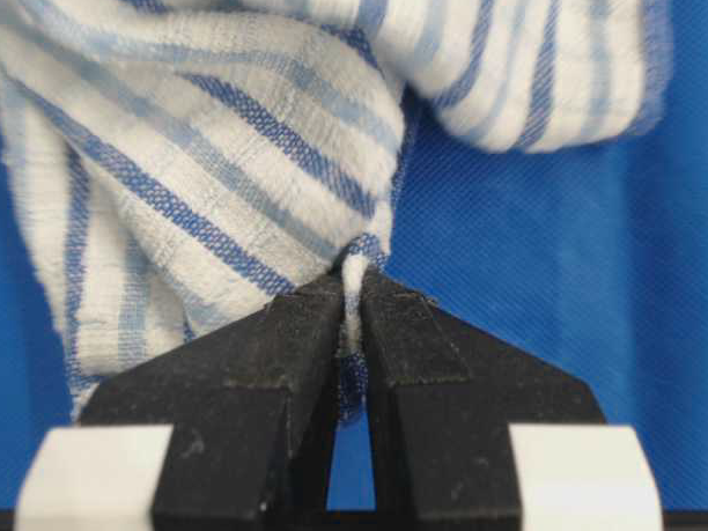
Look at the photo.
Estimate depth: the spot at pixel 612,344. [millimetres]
It's about 192 mm away.
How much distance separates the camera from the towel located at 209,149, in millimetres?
About 142 mm from the camera.
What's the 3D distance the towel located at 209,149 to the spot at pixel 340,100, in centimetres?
I get 2.7 cm.
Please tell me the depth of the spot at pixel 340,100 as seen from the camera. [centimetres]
About 13.8 cm.
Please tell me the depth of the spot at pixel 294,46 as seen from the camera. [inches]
Approximately 5.4 in.
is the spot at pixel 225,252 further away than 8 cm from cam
Yes.
